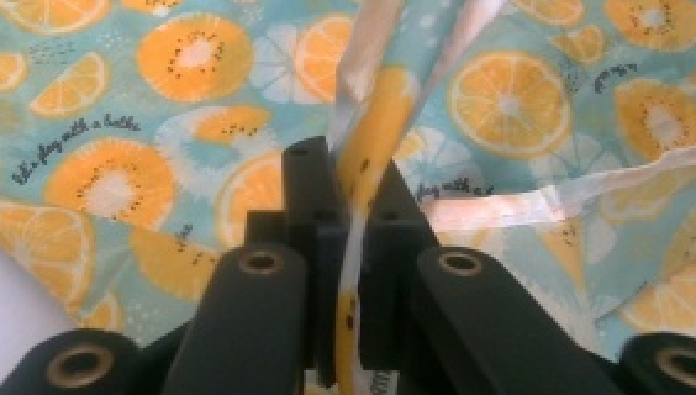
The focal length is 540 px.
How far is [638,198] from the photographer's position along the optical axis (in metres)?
0.221

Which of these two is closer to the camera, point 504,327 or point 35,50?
point 504,327

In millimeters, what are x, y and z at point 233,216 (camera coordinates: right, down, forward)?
(-40, 7, 183)

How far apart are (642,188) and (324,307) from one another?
178 mm

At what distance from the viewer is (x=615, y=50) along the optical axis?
27.6 centimetres

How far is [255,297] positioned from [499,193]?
0.160 m

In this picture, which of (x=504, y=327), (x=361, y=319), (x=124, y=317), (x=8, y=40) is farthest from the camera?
(x=8, y=40)

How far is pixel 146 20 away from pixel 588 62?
0.660 ft

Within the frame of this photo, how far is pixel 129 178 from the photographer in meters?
0.184

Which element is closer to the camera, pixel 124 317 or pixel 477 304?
pixel 477 304

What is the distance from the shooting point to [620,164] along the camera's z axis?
0.240 metres

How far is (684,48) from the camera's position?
28.4cm

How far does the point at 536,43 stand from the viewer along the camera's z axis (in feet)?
0.844

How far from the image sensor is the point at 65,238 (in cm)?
16.3

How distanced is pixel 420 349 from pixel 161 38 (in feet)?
0.621

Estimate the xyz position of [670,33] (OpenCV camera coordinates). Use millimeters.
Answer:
(158, -80, 287)

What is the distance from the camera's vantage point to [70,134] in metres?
0.188

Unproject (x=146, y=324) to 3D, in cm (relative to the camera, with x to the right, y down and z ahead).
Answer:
(-6.1, 3.8, 15.4)

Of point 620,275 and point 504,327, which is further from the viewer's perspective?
point 620,275

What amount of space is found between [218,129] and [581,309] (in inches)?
5.81

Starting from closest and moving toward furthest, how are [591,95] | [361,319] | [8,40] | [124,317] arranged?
[361,319], [124,317], [8,40], [591,95]

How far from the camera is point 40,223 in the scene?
6.45 inches

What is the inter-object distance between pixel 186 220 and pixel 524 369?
0.140 meters
